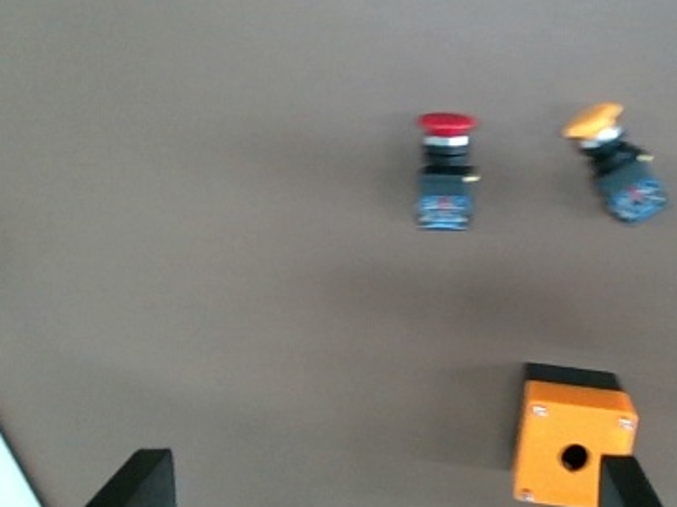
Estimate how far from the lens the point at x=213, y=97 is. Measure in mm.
Close to 525 mm.
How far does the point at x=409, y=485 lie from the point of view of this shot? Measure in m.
Its depth is about 0.587 m.
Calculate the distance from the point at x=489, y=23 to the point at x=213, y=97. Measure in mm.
My estimate is 202 mm.
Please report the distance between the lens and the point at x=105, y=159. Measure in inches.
21.8 in.
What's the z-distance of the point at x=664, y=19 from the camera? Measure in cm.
The camera is 45.2 cm from the point at x=664, y=19.
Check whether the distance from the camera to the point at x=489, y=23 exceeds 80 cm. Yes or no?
no
